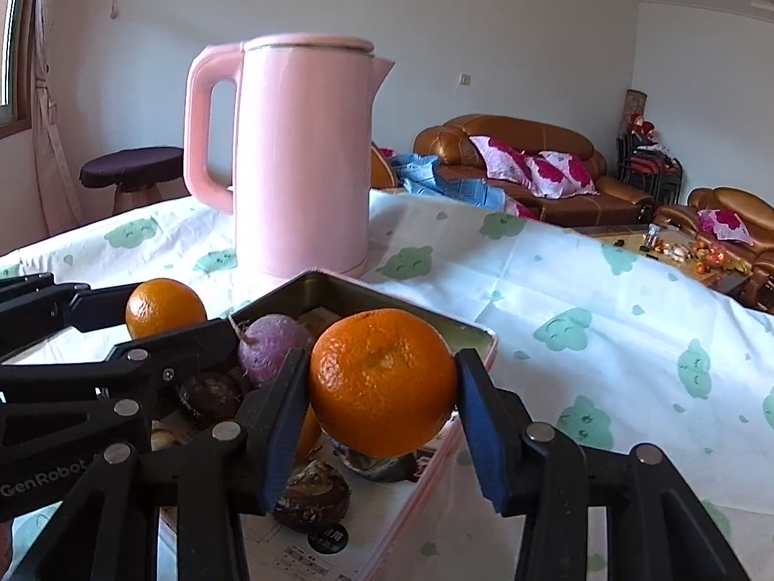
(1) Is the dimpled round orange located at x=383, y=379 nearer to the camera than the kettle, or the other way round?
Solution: dimpled round orange
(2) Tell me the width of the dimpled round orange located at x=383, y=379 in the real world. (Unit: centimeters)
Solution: 4.2
